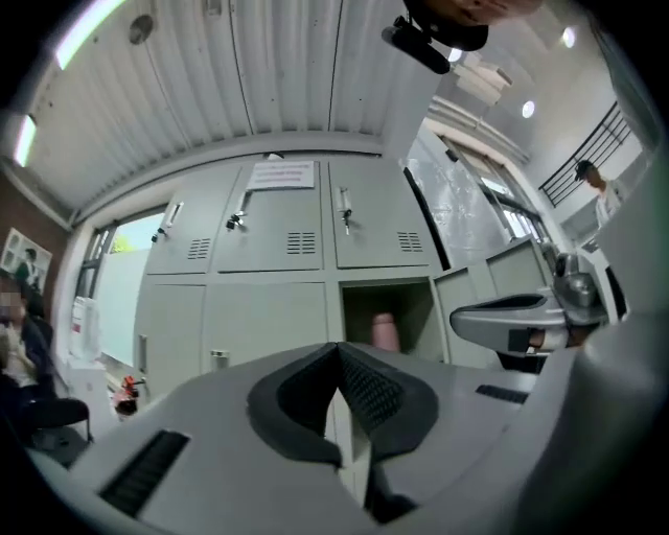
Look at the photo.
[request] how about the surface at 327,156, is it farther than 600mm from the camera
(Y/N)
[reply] Y
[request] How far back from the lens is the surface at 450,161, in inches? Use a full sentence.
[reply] The surface at 450,161 lies at roughly 58.8in from the camera.
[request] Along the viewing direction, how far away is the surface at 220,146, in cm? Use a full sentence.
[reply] Looking through the camera, the surface at 220,146 is about 107.3cm away.
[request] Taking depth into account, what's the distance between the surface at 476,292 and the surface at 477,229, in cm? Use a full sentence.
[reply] A straight line from the surface at 476,292 to the surface at 477,229 would be 40.9cm long.
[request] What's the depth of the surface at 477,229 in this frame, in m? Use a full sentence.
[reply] The surface at 477,229 appears at a camera distance of 0.502m.
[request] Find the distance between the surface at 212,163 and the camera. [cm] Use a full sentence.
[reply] The surface at 212,163 lies at roughly 112.8cm from the camera.
